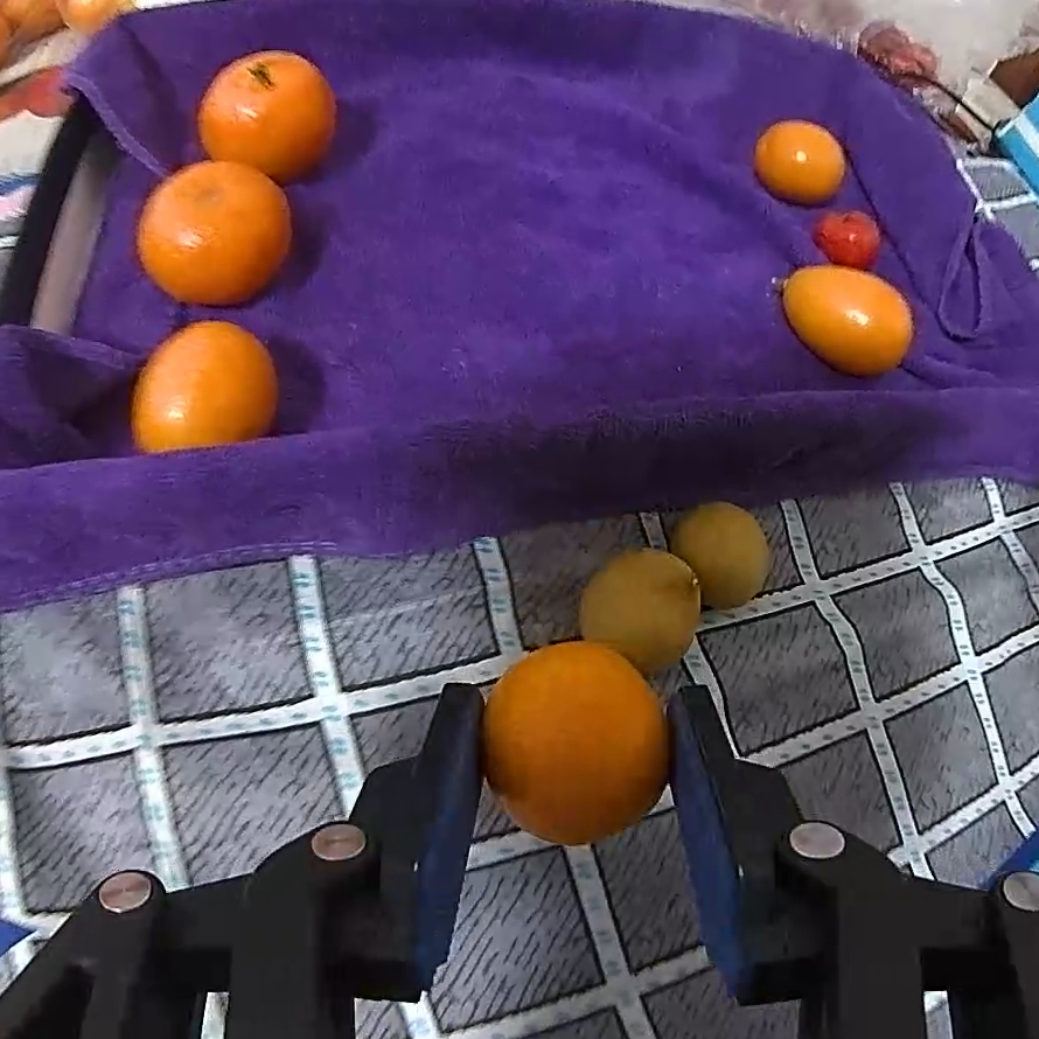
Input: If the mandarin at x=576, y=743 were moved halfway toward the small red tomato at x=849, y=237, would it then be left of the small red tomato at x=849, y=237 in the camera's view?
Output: Yes
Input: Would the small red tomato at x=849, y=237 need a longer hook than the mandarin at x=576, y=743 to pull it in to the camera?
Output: Yes
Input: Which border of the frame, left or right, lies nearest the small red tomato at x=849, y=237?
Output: Right
